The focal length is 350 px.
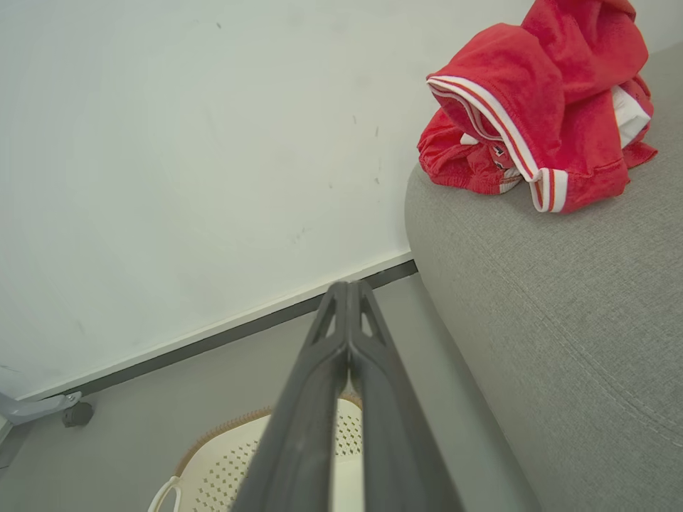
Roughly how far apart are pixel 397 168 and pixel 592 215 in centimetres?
44.3

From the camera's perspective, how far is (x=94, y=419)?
82.4cm

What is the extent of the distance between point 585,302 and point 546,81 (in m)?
0.168

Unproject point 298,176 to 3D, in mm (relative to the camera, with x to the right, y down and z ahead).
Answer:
(-80, -149, 673)

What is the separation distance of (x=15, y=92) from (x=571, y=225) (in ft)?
2.635

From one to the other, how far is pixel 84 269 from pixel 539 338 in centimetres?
83.7

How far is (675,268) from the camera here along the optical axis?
0.202 meters

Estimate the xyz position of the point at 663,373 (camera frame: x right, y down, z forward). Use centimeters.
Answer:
(18.3, 6.6, 17.5)

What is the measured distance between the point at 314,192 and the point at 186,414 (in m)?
0.546

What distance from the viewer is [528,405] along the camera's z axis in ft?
0.849

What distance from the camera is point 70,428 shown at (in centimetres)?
83.1

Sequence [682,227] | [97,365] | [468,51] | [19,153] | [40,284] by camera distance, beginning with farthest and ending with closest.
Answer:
1. [97,365]
2. [40,284]
3. [19,153]
4. [468,51]
5. [682,227]

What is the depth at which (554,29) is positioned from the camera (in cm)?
27.0

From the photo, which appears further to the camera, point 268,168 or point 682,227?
point 268,168

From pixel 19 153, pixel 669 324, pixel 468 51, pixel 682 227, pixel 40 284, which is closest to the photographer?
pixel 669 324

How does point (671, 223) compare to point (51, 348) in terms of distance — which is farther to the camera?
point (51, 348)

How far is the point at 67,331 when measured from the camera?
80.7 cm

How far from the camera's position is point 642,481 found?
17.0 cm

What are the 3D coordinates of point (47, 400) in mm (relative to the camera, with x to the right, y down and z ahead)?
(-721, 351, 830)

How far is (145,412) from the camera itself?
78.2 centimetres

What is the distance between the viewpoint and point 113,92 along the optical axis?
58.2 centimetres

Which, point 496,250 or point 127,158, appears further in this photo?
point 127,158

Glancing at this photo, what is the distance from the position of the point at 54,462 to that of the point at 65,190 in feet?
2.035
